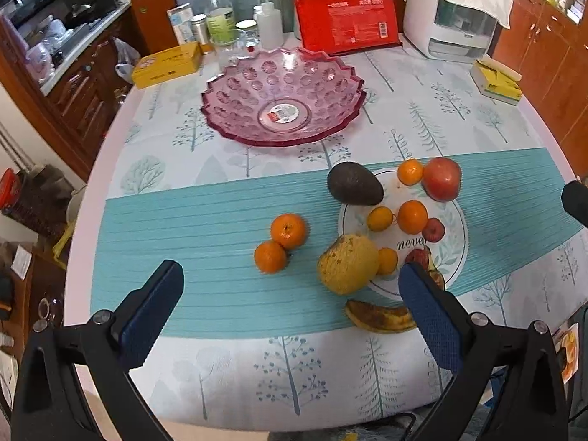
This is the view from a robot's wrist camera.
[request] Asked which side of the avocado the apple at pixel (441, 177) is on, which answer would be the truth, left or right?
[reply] Right.
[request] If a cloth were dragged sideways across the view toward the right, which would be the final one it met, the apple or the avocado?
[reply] The apple.
